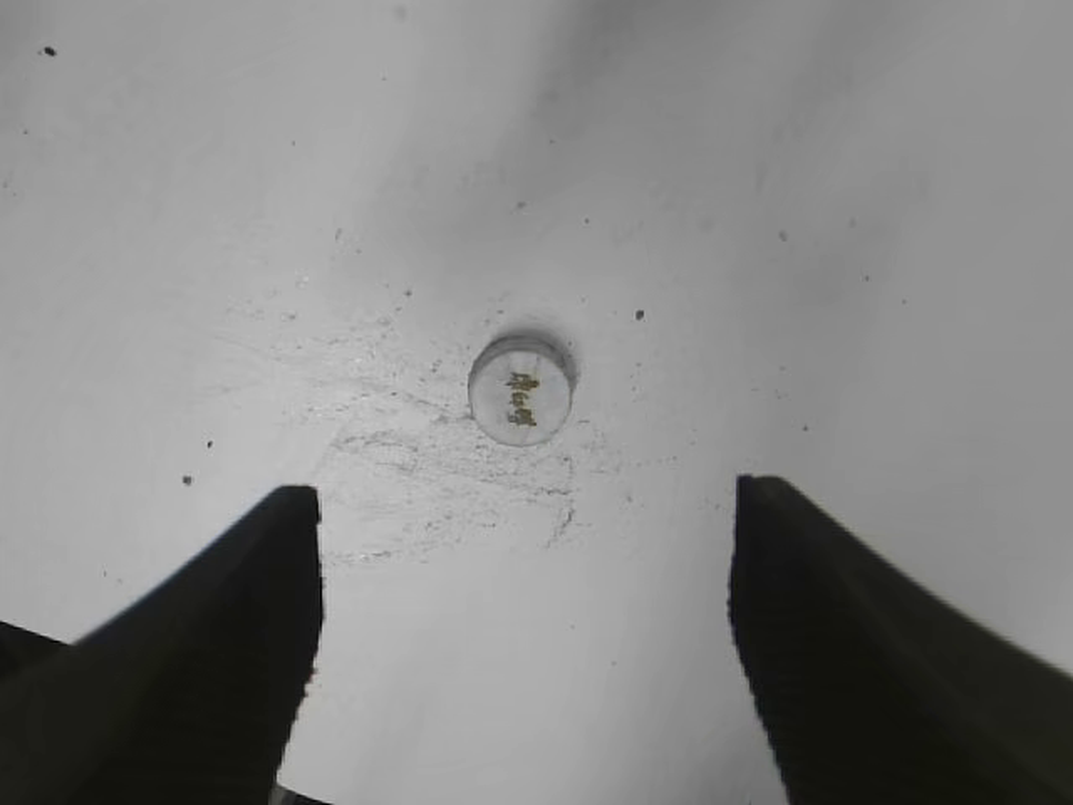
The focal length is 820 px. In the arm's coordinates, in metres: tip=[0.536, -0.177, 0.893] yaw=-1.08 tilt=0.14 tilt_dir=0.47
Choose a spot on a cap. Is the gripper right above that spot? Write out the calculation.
Cap: at (522, 386)
Going straight down, the gripper lands at: (524, 360)
Error right in the picture ≈ -0.001 m
Error up in the picture ≈ -0.008 m
Picture right, in the arm's axes = (cos(yaw), sin(yaw)) = (cos(-1.08), sin(-1.08)) = (0.471, -0.882)
Picture up, in the arm's axes = (-sin(yaw), cos(yaw)) = (0.882, 0.471)
Move = error right × picture right + error up × picture up = -0.001 × (0.471, -0.882) + (-0.008) × (0.882, 0.471) = (-0.008, -0.003) m
Goal = tip + move = (0.536, -0.177) + (-0.008, -0.003) = (0.528, -0.180) m
Length of the move = √((-0.008)² + (-0.003)²) = 0.009 m
Lined up (within 0.02 m)? 0.009 < 0.02, so yes
